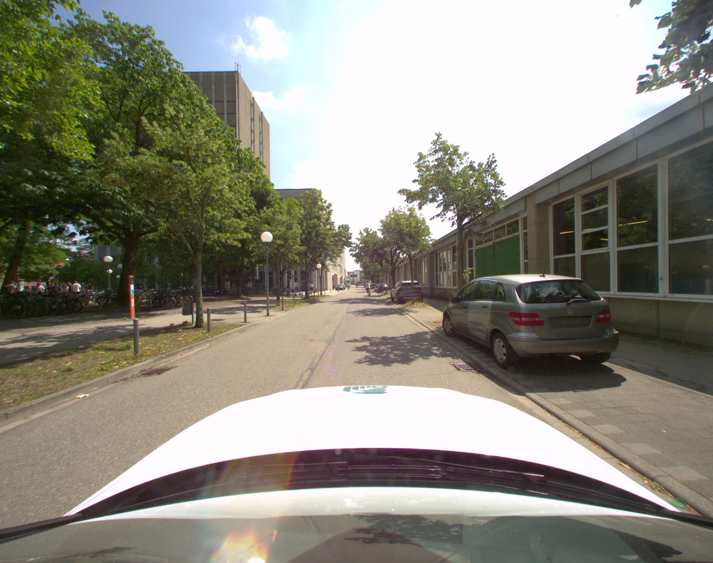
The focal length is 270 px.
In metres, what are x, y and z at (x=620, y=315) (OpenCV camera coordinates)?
(6.75, 0.86, 6.83)

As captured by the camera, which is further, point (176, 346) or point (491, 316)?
point (176, 346)

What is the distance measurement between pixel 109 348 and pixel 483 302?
8329mm

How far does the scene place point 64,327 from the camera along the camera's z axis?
961 centimetres

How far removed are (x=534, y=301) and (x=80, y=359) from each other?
28.1 ft

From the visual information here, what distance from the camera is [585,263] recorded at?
8.18m

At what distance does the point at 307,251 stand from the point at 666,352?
22149mm

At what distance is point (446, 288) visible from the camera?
21.2 meters

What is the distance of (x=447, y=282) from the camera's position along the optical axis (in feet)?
69.7

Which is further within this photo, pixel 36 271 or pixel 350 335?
pixel 36 271

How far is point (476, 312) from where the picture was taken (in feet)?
18.4

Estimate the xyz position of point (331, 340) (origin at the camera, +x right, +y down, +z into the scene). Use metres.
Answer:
(-0.65, 1.55, 7.37)

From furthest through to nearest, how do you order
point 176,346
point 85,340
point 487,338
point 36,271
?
point 36,271
point 85,340
point 176,346
point 487,338

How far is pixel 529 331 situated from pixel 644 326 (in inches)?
176

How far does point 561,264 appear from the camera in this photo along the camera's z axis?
9.44 metres

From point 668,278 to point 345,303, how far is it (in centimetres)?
1772

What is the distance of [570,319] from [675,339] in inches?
144

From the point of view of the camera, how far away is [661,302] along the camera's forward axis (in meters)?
5.88

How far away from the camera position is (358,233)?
93.7 ft

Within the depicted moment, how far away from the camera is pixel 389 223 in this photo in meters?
16.9

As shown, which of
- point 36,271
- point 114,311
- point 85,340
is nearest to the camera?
point 85,340

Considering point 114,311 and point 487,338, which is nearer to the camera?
point 487,338

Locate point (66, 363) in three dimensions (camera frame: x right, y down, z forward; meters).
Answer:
(-5.44, 1.53, 5.23)
